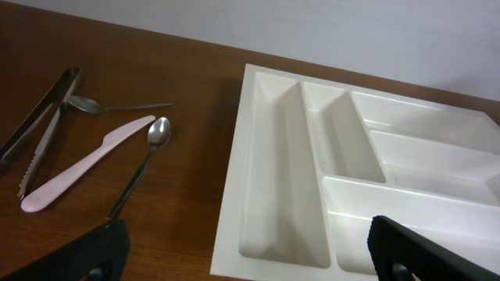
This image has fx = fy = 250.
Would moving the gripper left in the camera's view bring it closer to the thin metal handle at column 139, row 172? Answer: yes
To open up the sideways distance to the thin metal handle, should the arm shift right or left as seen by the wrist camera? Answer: right
